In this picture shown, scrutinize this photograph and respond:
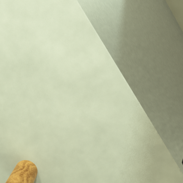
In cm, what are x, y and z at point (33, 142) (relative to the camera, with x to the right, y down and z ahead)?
(-10.2, 9.0, 43.5)

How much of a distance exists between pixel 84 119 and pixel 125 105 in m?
0.072

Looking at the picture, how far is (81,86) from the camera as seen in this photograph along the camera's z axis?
0.410 metres

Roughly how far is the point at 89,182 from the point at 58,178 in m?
0.055

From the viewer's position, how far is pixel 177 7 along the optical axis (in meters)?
0.892

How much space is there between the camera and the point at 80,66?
0.403 metres

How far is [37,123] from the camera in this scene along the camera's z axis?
0.427m

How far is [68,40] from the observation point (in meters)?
0.394

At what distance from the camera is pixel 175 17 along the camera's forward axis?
3.176 ft

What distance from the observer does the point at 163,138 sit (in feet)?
3.584

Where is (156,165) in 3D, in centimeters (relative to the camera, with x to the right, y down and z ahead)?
(11.1, 12.6, 43.8)

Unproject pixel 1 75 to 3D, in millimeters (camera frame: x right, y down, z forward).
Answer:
(-150, -27, 409)

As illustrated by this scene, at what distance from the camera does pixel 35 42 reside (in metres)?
0.395

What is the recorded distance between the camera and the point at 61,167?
1.458 ft
